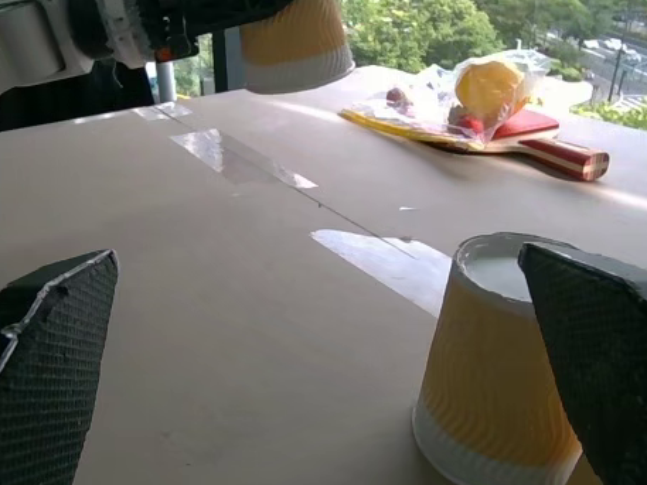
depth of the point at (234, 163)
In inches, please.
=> 20.9 in.
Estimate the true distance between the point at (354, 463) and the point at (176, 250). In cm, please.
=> 20.3 cm
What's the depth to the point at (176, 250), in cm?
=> The camera is 38.3 cm from the point at (176, 250).
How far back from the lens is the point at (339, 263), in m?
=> 0.372 m or so.
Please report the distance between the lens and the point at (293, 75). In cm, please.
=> The depth is 33.3 cm.
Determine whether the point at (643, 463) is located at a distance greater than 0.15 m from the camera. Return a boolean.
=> False
